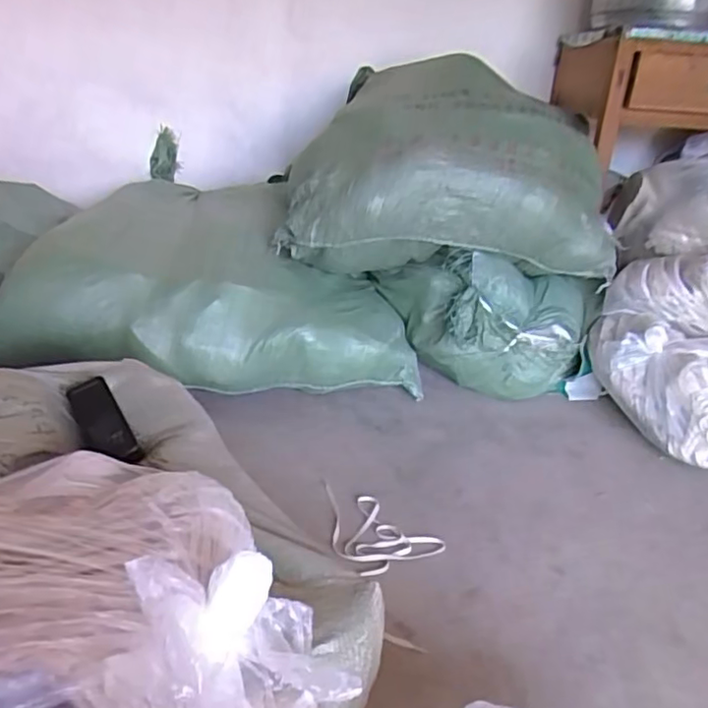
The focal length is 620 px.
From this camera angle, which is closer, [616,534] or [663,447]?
[616,534]

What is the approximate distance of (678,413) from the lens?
4.024ft

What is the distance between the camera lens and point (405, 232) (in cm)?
135.1

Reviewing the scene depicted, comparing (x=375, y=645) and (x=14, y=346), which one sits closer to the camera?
(x=375, y=645)

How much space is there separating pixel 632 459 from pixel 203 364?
905mm

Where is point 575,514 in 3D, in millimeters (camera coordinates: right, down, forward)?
(393, 285, 1091)

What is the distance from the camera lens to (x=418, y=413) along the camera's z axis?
138.6cm

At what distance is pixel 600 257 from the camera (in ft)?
4.65

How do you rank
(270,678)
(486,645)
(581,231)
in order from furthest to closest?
(581,231) > (486,645) > (270,678)

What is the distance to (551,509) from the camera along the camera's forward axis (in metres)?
1.10

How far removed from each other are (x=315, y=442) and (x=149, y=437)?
447 mm

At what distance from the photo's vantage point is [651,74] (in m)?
1.47

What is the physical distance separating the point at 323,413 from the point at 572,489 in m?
0.53

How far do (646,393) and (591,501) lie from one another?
12.17 inches

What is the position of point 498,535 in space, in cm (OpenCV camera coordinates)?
(24.1, 30.4, 103.1)

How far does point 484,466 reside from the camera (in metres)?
1.21

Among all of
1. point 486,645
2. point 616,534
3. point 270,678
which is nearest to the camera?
point 270,678

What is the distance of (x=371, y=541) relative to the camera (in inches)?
39.36

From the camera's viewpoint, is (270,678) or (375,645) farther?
(375,645)

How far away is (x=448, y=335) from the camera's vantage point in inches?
53.02

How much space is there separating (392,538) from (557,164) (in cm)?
86.2

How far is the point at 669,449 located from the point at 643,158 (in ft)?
4.04

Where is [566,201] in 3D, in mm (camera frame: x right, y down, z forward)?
(467, -336, 1352)
